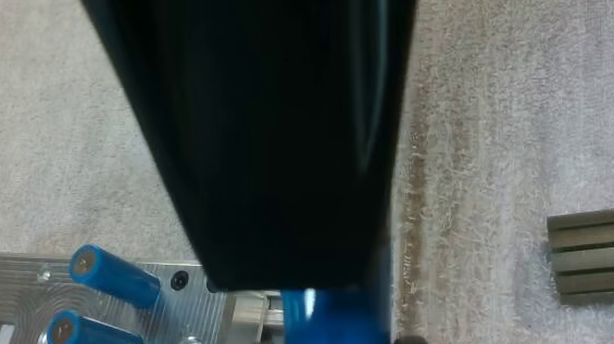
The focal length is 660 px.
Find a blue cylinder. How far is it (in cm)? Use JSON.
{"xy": [98, 269], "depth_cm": 29.3}
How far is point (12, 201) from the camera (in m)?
0.478
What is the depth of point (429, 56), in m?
0.380
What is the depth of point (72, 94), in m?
0.500
